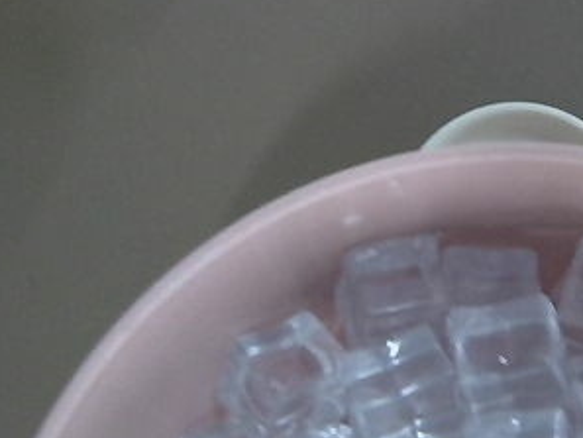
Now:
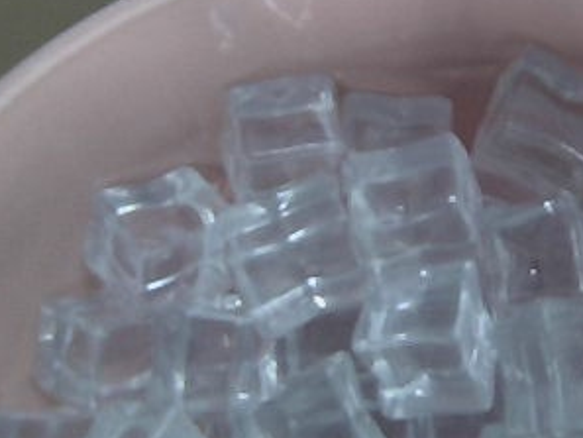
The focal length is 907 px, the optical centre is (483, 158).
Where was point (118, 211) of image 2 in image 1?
[249, 353]
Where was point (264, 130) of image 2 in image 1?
[376, 284]
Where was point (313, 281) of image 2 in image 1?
[418, 422]
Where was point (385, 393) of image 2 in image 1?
out of view
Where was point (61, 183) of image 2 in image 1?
[208, 335]
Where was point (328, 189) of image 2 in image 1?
[433, 340]
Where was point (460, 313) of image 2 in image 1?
out of view
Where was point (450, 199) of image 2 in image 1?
[543, 357]
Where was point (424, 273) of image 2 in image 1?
[517, 421]
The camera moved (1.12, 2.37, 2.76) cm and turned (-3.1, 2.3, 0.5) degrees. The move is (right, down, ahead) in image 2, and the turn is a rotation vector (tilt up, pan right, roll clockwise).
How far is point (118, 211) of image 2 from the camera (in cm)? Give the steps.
In image 1: (249, 353)
Lens distortion: small
Corrected for the turn = (249, 353) rotated by (3.1, -2.3, -0.5) degrees = (214, 306)
Disparity in x = 214 - 118 = 96 px
Pixels from centre = 214 - 483 = -269 px
Depth = (focal length * move right - pixels from centre * move ahead) / disparity = (907 * 1.12 - (-269) * 2.76) / 96 = (1015.84 - (-742.44)) / 96 = 1758.28 / 96 = 18.3 cm
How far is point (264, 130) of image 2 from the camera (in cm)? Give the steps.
In image 1: (376, 284)
Lens distortion: small
Corrected for the turn = (376, 284) rotated by (3.1, -2.3, -0.5) degrees = (341, 236)
Disparity in y = 236 - 130 = 106 px
Pixels from centre = 236 - 158 = 78 px
Depth = (focal length * move down - pixels from centre * move ahead) / disparity = (907 * 2.37 - 78 * 2.76) / 106 = (2149.59 - 215.28) / 106 = 1934.31 / 106 = 18.2 cm
